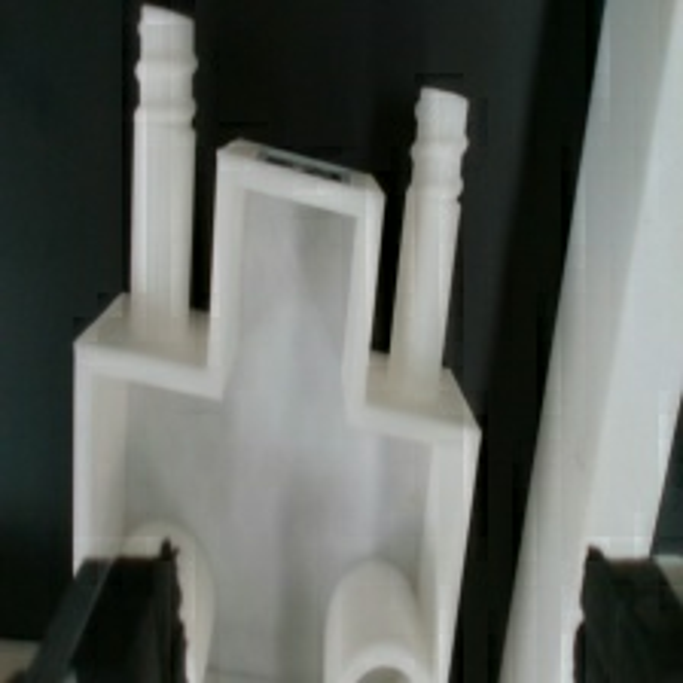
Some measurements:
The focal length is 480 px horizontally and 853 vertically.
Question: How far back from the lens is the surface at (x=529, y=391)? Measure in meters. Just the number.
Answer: 0.154

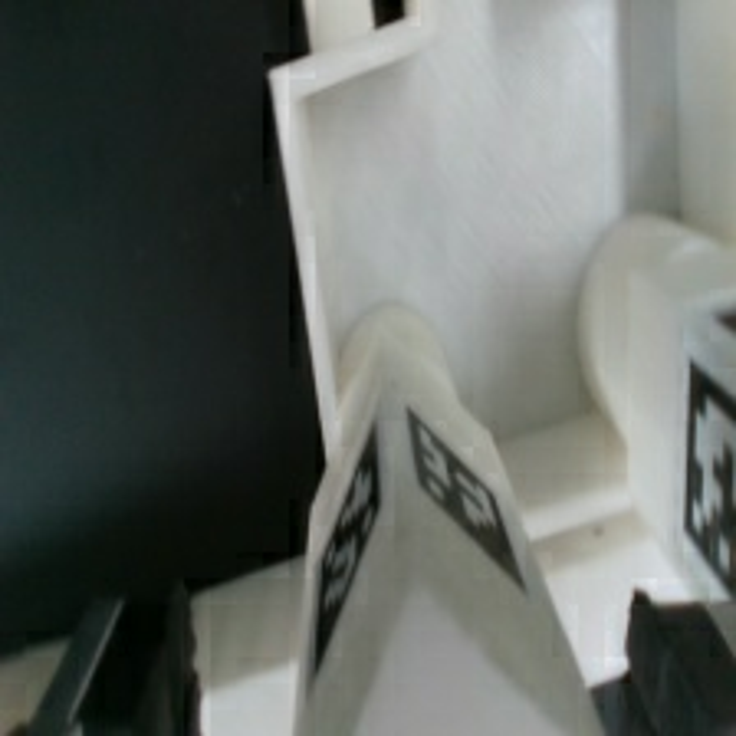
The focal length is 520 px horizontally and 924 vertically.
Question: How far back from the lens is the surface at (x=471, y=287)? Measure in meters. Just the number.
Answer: 0.142

